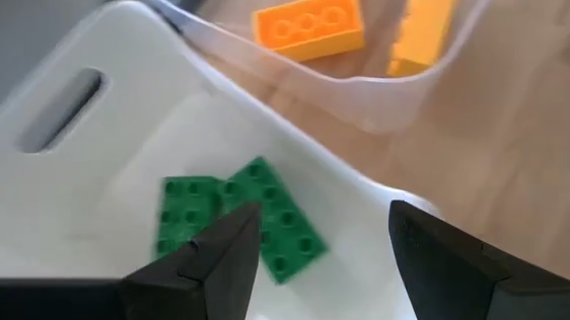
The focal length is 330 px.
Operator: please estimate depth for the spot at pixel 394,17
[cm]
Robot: That's 21.6 centimeters.
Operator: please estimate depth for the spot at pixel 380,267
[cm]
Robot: That's 17.8 centimeters.
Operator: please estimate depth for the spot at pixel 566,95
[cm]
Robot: That's 17.8 centimeters.
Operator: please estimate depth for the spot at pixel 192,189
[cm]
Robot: That's 19.1 centimeters.
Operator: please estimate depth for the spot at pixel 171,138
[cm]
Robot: That's 23.1 centimeters.
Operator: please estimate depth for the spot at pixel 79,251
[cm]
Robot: That's 22.1 centimeters.
